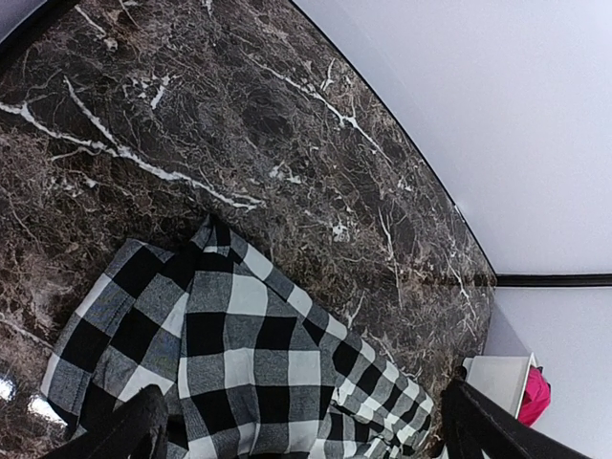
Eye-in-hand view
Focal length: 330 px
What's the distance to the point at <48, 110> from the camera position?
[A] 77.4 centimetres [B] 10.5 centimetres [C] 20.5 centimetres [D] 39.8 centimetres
[C]
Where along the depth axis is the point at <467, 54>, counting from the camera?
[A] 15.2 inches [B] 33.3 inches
[A]
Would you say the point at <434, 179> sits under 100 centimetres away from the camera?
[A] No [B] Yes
[B]
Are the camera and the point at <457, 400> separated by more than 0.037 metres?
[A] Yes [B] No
[A]
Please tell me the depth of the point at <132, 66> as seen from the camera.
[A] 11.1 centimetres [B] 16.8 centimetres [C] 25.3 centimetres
[C]
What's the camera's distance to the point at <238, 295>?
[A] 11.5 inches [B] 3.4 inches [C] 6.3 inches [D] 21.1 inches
[A]
